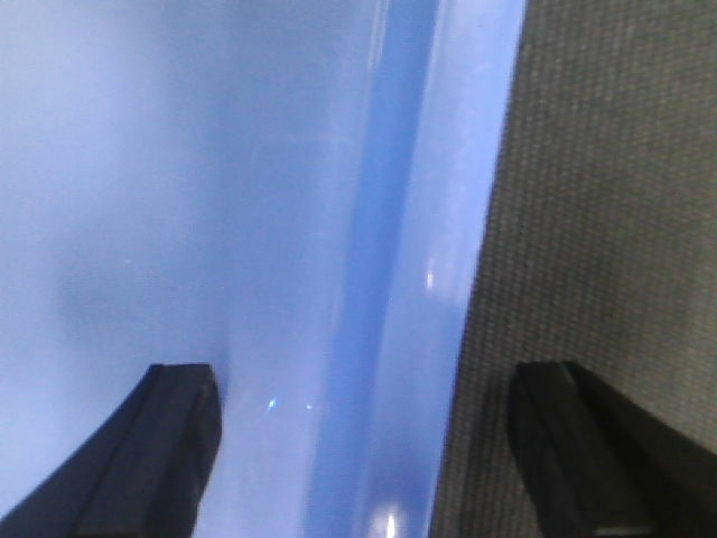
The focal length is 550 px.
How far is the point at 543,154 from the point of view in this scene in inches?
4.51

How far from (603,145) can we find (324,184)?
0.058m

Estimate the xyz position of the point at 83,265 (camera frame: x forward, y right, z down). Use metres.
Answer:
(0.114, -0.056, 0.003)

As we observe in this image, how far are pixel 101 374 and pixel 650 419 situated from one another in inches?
4.05

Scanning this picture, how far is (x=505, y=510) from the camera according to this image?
0.404ft

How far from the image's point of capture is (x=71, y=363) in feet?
0.381

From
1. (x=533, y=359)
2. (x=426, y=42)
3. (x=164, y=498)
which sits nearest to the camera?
(x=164, y=498)

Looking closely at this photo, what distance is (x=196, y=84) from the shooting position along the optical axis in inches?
4.31

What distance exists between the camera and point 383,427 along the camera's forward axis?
0.332 ft

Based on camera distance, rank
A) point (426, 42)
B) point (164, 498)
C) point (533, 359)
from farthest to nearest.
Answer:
point (533, 359) → point (426, 42) → point (164, 498)

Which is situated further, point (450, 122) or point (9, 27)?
point (9, 27)

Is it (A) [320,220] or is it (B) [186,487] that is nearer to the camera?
(B) [186,487]

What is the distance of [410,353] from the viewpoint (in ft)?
0.327

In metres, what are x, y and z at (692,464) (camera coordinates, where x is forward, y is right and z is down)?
(0.074, 0.044, 0.028)

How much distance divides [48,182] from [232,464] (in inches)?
2.72

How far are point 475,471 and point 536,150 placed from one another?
7.0cm

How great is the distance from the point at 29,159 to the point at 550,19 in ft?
0.352

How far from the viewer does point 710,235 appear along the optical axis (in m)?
0.116

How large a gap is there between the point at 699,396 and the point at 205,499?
0.109 m

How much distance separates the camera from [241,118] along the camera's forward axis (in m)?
0.109

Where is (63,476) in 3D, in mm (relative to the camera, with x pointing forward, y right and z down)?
(77, -41, 31)

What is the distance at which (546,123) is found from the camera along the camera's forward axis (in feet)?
0.373

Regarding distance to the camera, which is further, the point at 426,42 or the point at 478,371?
the point at 478,371
